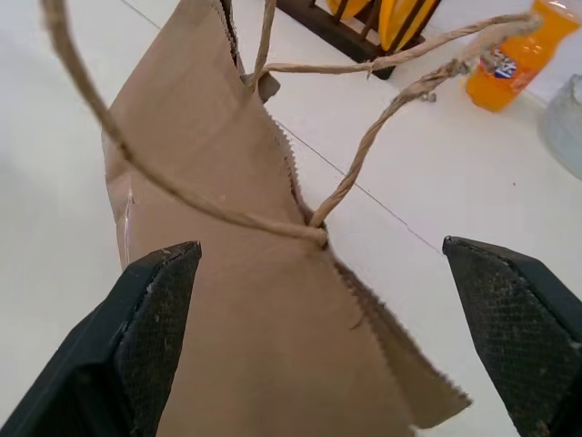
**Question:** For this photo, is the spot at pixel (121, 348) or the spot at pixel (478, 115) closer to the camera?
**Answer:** The spot at pixel (121, 348)

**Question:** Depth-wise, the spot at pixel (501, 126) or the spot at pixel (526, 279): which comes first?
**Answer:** The spot at pixel (526, 279)

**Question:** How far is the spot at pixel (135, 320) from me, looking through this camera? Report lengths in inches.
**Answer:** 2.5 inches

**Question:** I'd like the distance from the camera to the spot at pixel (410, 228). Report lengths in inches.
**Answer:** 11.6 inches

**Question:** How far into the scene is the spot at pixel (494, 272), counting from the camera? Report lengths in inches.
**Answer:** 3.2 inches

